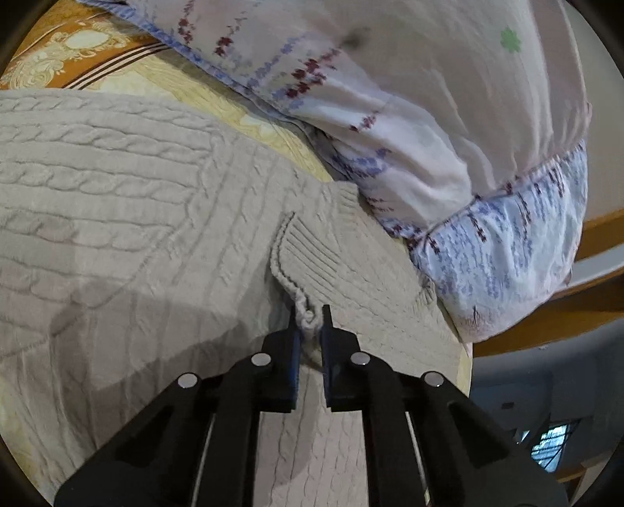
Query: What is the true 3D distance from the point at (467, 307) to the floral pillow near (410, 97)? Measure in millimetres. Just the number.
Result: 316
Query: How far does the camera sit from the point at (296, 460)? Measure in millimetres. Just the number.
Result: 105
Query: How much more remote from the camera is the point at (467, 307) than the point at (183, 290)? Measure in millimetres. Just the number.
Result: 220
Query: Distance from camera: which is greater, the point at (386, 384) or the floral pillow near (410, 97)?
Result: floral pillow near (410, 97)
